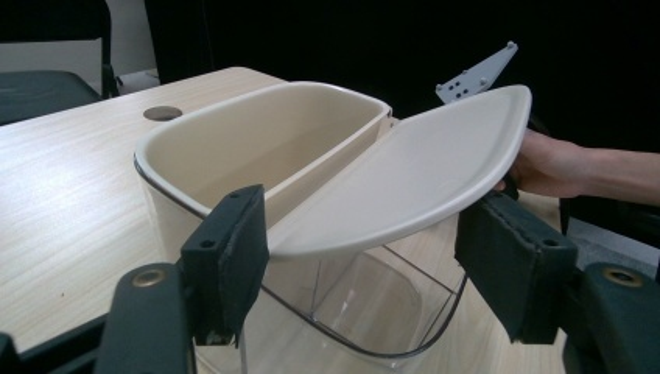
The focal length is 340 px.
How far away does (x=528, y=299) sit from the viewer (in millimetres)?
70

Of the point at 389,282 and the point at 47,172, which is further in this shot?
the point at 47,172

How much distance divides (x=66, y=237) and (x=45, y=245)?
1.4 cm

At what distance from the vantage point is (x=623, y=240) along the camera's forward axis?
146.9 cm

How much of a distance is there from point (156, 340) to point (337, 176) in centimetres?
13.5

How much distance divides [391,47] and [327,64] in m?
0.245

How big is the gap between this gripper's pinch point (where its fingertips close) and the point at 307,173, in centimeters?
4.6

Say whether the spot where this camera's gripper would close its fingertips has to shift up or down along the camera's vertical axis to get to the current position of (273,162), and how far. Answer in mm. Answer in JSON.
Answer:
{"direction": "up", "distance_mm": 24}

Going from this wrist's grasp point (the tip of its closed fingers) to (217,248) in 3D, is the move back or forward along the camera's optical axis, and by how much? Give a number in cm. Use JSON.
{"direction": "back", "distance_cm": 4.6}

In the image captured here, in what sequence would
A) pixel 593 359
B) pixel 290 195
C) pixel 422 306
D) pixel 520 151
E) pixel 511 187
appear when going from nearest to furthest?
pixel 593 359 < pixel 290 195 < pixel 422 306 < pixel 520 151 < pixel 511 187

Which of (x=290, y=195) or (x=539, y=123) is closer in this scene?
(x=290, y=195)

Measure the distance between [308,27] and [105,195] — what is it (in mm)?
1032

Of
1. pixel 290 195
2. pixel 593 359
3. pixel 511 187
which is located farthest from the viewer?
pixel 511 187

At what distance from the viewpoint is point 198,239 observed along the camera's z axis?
0.230 ft

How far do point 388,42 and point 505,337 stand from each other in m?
0.980

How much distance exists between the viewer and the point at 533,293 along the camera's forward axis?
0.069 metres

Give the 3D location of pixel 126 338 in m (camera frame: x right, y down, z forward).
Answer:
(-0.030, 0.023, 0.050)

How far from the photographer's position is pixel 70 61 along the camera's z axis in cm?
150.5

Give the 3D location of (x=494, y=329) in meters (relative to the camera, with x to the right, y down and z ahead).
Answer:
(0.129, 0.111, 0.260)

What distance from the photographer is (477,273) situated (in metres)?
0.090

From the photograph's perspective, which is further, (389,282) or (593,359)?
(389,282)

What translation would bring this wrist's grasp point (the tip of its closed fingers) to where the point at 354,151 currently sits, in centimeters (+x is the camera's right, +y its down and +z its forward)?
(0.4, -2.6, 8.1)

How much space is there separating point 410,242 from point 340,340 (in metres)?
0.131

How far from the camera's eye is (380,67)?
1.102 metres

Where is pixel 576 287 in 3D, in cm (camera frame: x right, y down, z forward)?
(4.9, 2.0, 6.6)

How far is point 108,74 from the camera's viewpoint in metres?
0.979

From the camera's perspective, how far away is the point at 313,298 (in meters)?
0.258
